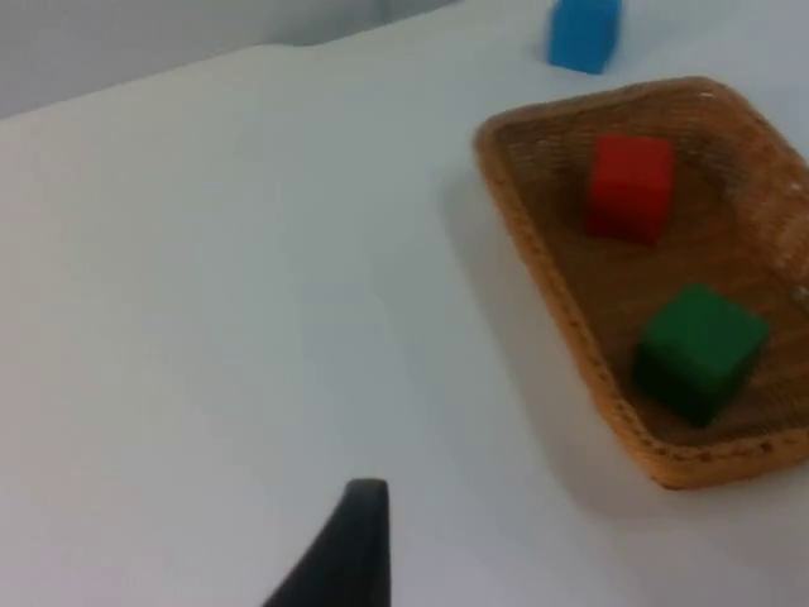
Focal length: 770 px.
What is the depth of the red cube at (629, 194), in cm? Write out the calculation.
Real size ≈ 6.8 cm
Edges: (623, 238), (638, 136)
Apparent size = √((638 − 623)² + (238 − 136)²) = 103 px
Distance = focal length × real size ÷ apparent size = 770 × 6.8 ÷ 103 = 50.8 cm
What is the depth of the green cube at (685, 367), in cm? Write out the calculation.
Real size ≈ 6.8 cm
Edges: (661, 404), (730, 301)
Apparent size = √((730 − 661)² + (404 − 301)²) = 124 px
Distance = focal length × real size ÷ apparent size = 770 × 6.8 ÷ 124 = 42.2 cm
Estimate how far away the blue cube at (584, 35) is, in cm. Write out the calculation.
Real size ≈ 5.8 cm
Edges: (550, 33), (617, 37)
Apparent size = √((617 − 550)² + (37 − 33)²) = 67 px
Distance = focal length × real size ÷ apparent size = 770 × 5.8 ÷ 67 = 66.7 cm
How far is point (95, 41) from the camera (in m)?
0.68
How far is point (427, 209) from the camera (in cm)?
58.5
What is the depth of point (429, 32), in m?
0.75
